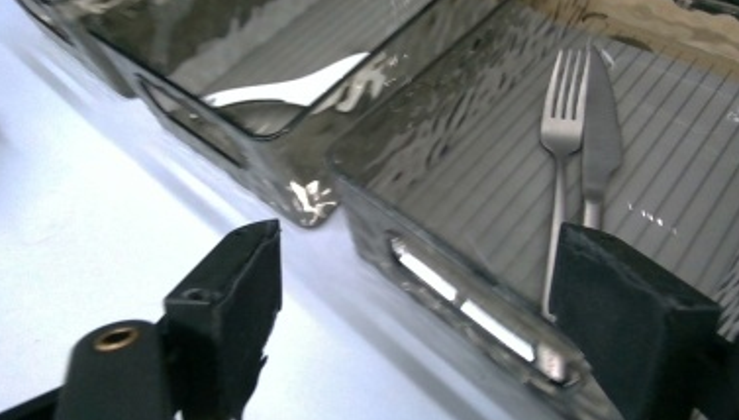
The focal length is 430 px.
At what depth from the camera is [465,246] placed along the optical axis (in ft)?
0.73

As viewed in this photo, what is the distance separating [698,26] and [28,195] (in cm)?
44.9

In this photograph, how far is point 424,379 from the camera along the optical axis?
189 millimetres

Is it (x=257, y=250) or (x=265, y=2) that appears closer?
(x=257, y=250)

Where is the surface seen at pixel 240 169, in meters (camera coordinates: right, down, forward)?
(-0.071, -0.022, 0.234)

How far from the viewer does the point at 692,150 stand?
237 millimetres

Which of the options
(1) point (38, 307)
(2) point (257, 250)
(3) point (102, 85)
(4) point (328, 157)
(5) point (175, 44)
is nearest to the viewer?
(2) point (257, 250)

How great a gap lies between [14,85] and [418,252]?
382 millimetres

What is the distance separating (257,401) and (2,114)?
1.031ft

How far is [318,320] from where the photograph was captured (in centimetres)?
21.0

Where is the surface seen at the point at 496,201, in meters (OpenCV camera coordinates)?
(0.070, -0.005, 0.233)

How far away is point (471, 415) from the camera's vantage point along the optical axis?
179 millimetres

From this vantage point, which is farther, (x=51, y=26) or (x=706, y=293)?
(x=51, y=26)

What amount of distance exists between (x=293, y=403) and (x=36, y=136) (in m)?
0.28

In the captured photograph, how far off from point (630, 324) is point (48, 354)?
26.4cm

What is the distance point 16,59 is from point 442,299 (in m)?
0.42

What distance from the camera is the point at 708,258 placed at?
0.20 m

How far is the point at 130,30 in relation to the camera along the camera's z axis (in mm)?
284

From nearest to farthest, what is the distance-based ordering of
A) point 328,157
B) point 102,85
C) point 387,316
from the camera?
point 328,157, point 387,316, point 102,85

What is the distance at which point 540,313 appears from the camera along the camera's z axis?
0.12m

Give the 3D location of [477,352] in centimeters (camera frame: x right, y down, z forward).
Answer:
(4.9, 6.5, 19.2)

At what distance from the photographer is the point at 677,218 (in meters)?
0.22

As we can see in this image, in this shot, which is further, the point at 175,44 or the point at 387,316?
the point at 175,44
